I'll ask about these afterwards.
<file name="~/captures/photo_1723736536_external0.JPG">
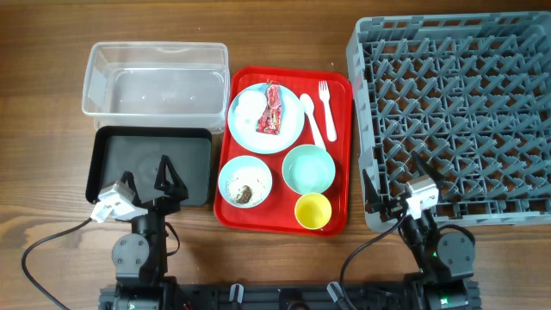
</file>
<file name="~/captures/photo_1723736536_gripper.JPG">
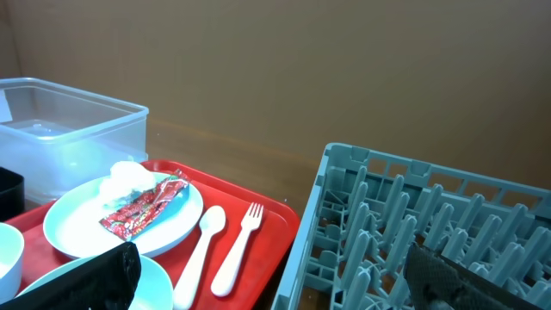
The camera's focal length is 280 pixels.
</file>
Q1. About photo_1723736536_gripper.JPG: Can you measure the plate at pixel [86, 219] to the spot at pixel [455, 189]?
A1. 53.8 cm

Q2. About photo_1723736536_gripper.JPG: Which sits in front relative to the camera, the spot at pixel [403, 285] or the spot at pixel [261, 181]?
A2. the spot at pixel [403, 285]

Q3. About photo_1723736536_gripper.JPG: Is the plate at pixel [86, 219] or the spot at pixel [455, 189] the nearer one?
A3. the plate at pixel [86, 219]

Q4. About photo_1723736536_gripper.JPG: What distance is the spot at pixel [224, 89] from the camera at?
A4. 64.3 cm

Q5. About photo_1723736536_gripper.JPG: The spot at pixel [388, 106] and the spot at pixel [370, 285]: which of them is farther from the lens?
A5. the spot at pixel [388, 106]

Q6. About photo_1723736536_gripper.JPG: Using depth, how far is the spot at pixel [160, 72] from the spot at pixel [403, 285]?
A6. 66.3 cm

